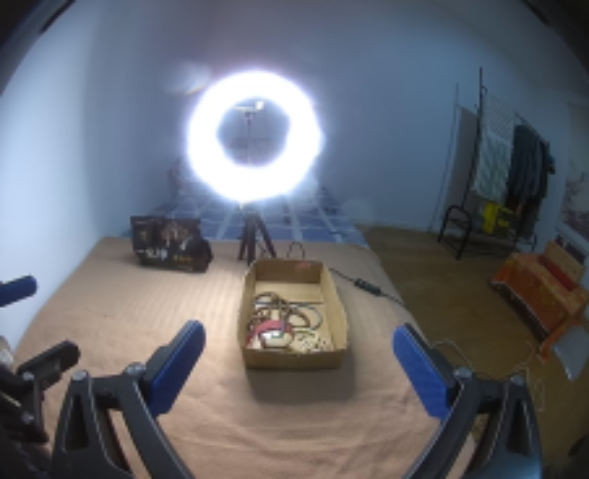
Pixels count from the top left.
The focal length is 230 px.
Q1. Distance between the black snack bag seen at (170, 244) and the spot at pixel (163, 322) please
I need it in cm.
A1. 22.4 centimeters

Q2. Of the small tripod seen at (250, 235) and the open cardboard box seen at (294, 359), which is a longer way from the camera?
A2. The small tripod

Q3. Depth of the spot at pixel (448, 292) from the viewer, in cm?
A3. 114.0 centimeters

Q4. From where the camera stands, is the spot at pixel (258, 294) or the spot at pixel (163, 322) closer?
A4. The spot at pixel (163, 322)

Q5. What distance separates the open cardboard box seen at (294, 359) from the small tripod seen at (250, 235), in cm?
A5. 31.0 centimeters

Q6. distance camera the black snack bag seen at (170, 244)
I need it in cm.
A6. 53.1 centimeters

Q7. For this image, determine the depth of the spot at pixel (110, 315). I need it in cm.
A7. 36.9 centimeters

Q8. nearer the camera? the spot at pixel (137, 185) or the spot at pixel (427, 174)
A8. The spot at pixel (137, 185)

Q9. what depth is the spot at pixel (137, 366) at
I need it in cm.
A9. 6.5 centimeters

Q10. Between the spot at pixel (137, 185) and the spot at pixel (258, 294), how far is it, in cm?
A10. 84.5 centimeters

